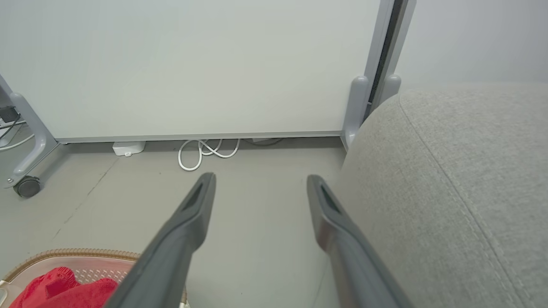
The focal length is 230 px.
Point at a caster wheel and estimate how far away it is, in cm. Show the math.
Location: (28, 187)
Opposite edges: (19, 195), (37, 178)
Size in pixels = sqrt((37 - 19)**2 + (195 - 178)**2) = 25 px
Real size ~ 6.7 cm
Depth = focal length * real size / size in pixels = 230 * 6.7 / 25 = 61.6 cm
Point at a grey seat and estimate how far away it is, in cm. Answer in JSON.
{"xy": [451, 187], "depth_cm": 18.3}
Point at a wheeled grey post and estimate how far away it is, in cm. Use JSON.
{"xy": [47, 142], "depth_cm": 71.6}
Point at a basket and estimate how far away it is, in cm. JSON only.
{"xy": [95, 264], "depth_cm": 36.1}
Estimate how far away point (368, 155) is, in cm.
30.0
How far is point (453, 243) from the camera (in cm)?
16.2
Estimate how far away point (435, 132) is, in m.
0.228
